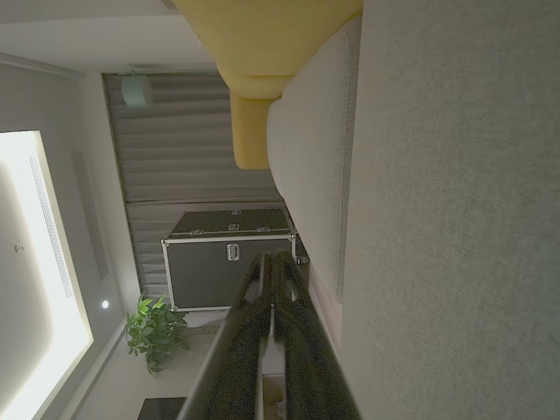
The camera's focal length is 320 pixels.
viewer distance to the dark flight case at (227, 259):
2.82 metres
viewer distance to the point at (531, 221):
0.13 metres
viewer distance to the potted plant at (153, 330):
3.17 metres
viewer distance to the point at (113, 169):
3.64 metres
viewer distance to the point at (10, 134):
2.41 metres
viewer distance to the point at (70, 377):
2.89 metres
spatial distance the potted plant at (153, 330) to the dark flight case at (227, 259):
1.23 metres
